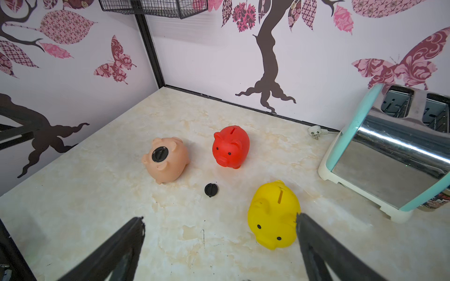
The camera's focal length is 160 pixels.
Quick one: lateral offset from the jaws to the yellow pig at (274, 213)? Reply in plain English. Roughly 98 mm right.
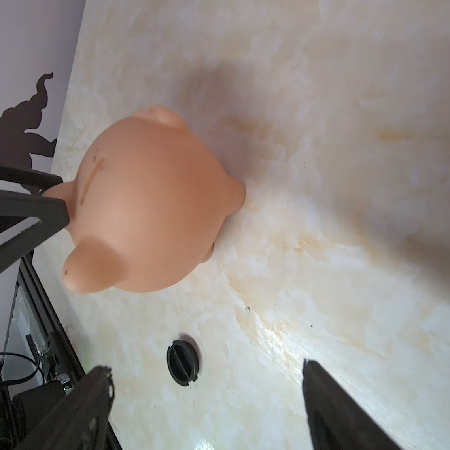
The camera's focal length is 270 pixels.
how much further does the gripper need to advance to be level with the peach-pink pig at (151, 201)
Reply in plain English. The peach-pink pig at (151, 201) is 72 mm ahead.
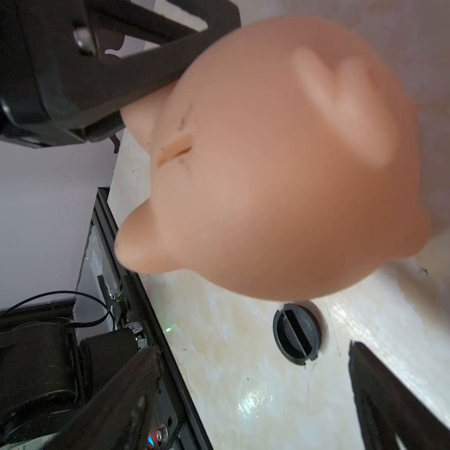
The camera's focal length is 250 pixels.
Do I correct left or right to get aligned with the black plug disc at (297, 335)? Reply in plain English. I'm going with right.
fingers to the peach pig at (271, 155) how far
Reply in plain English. 73 mm away.
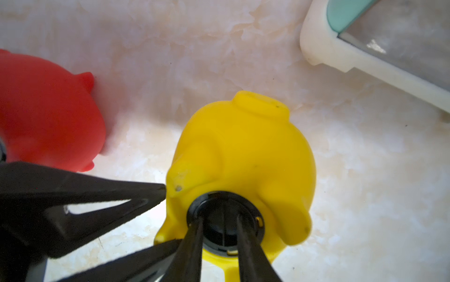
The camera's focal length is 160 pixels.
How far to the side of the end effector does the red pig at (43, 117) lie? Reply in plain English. Maybe 142 mm left.
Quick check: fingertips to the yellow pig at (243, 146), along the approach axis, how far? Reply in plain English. Approximately 9 mm.
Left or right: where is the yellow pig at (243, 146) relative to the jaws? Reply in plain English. Easy: right.
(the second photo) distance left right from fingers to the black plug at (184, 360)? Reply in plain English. Just about 20 mm left.
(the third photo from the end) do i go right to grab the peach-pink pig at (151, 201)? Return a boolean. false
